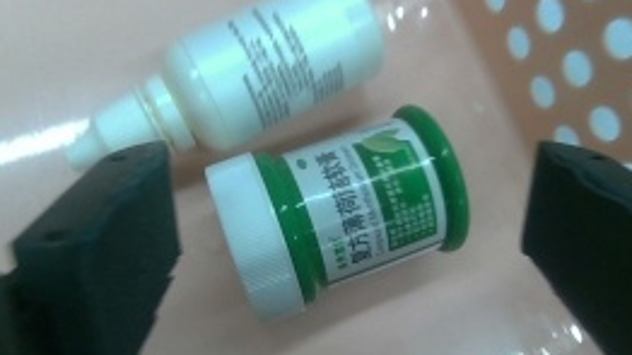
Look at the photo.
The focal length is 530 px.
Operator: Is the green jar too wide for the fingers, given they open to 2 inches?
a) No
b) Yes
Robot: a
Operator: Does the white dropper bottle come in narrower than 2 inches?
a) Yes
b) No
Robot: a
Operator: Choose down or up: on screen, which way is the white dropper bottle from the green jar?
a) up
b) down
Robot: a
